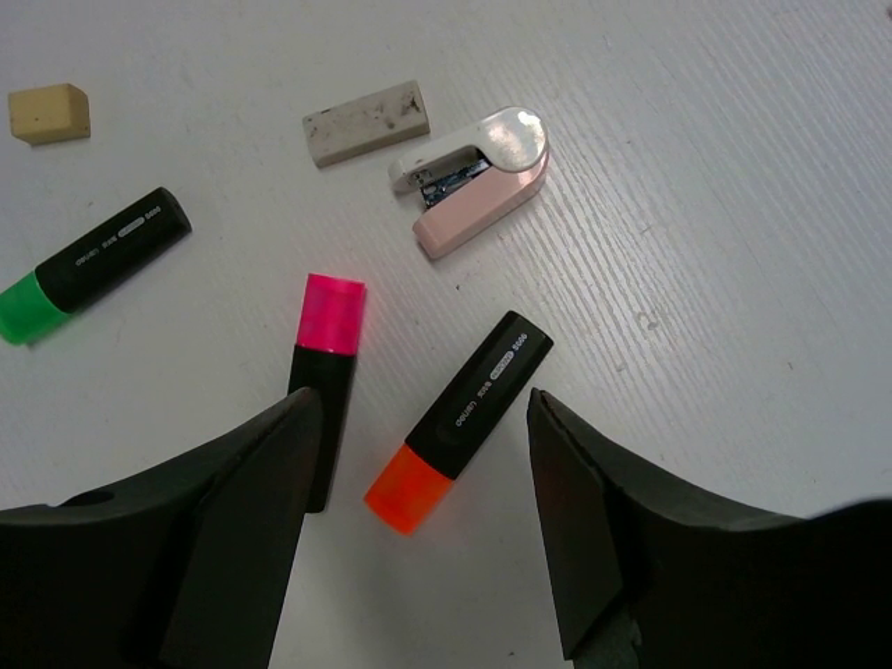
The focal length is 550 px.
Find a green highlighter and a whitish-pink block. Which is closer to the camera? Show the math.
Green highlighter: at (89, 264), depth ≈ 25.3 cm
Whitish-pink block: at (482, 188), depth ≈ 21.8 cm
Compare the depths: 21.8 < 25.3
Closer to the camera: whitish-pink block
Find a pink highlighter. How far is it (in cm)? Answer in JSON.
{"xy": [329, 364], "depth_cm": 23.6}
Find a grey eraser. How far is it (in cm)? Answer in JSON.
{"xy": [367, 121], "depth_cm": 23.9}
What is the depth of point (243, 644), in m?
0.095
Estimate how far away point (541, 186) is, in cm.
23.3
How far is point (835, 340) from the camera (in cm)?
22.1
